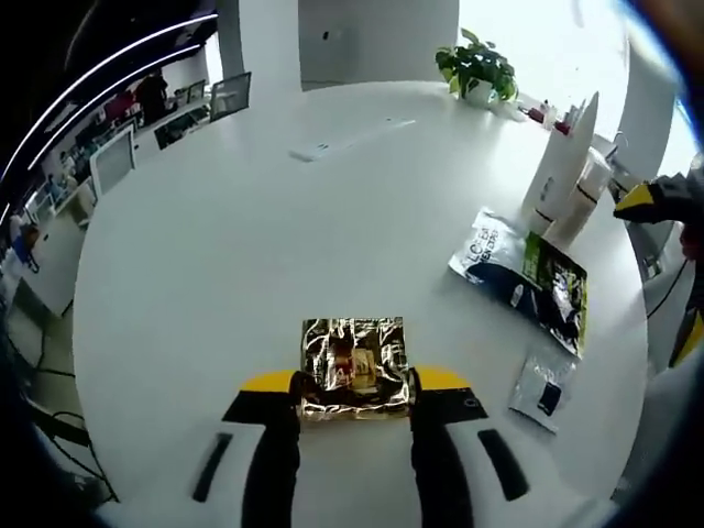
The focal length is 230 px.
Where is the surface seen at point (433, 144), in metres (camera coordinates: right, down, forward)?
(0.131, -0.203, 0.341)

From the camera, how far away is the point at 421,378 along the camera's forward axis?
0.088 metres

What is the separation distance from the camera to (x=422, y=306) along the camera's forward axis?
159mm

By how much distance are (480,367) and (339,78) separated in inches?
131.68

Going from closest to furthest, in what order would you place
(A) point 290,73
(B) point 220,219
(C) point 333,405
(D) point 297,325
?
1. (C) point 333,405
2. (D) point 297,325
3. (B) point 220,219
4. (A) point 290,73

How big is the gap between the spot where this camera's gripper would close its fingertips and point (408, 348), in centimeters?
3.9

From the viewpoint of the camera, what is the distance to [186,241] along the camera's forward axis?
206mm

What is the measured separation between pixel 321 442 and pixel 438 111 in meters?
0.718

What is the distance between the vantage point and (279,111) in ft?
1.725

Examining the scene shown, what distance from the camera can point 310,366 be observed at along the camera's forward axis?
0.114m

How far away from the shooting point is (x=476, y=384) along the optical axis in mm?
121

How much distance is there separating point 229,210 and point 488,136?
0.537 meters

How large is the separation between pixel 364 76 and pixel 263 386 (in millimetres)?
3150

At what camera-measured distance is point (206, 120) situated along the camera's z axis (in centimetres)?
164.7

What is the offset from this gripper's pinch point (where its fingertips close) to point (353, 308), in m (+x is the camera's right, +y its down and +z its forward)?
(0.000, -0.020, 0.035)

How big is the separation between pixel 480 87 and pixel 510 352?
38.50 inches

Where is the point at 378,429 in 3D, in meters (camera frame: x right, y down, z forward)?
(0.013, 0.095, 0.109)

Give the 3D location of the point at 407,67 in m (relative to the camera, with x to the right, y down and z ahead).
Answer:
(0.562, -2.173, 1.832)

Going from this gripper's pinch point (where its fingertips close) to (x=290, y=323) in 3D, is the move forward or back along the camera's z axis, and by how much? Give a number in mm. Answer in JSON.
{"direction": "forward", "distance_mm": 27}

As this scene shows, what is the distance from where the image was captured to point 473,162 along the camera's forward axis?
30.7cm

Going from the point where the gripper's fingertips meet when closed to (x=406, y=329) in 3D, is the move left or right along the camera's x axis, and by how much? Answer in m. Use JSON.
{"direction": "right", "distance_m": 0.036}

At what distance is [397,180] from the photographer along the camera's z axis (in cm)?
26.1

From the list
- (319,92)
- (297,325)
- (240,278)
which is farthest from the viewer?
(319,92)

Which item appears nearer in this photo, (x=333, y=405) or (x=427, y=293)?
(x=333, y=405)

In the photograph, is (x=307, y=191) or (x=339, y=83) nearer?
(x=307, y=191)

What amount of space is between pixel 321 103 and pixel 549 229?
0.639 meters

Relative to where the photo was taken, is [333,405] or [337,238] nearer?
[333,405]
